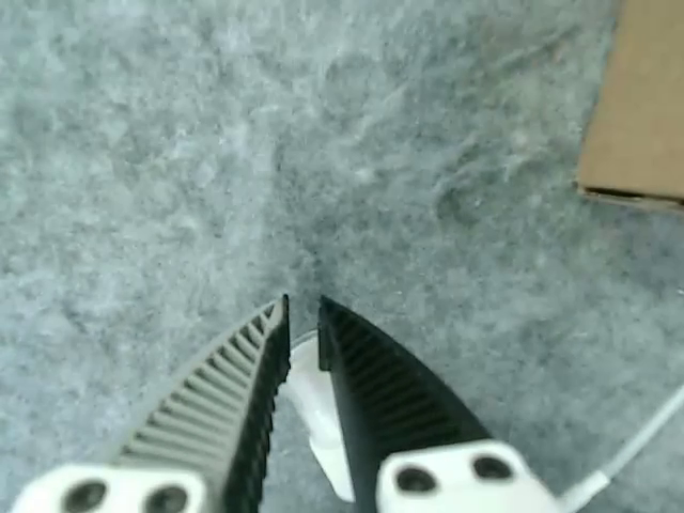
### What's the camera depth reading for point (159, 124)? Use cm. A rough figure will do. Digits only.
13

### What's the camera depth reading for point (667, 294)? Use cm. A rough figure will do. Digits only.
15

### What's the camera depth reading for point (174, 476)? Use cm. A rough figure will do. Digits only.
7

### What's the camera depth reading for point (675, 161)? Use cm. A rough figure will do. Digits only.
10

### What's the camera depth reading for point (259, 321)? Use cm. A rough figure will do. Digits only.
12

